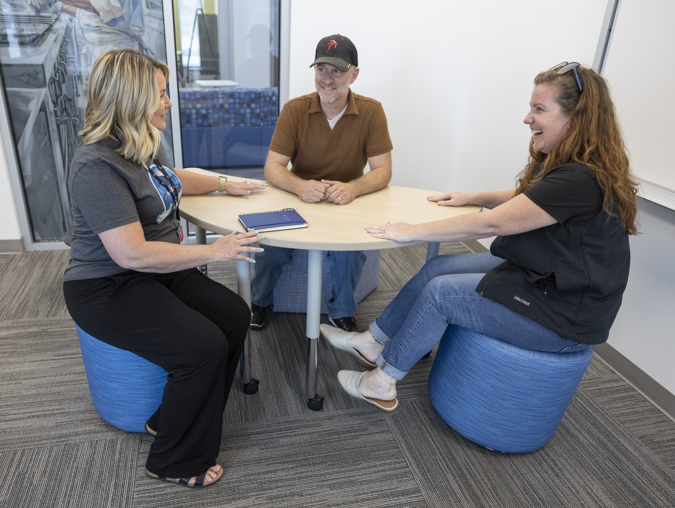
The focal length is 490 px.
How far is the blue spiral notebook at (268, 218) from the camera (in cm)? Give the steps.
Endpoints: (242, 224), (302, 217)
Actual span ≈ 20.1 cm
Span in pixels = √((302 - 242)² + (224 - 217)²) = 60 px
Depth = focal length × actual span / span in pixels = 490 × 20.1 / 60 = 164.2 cm
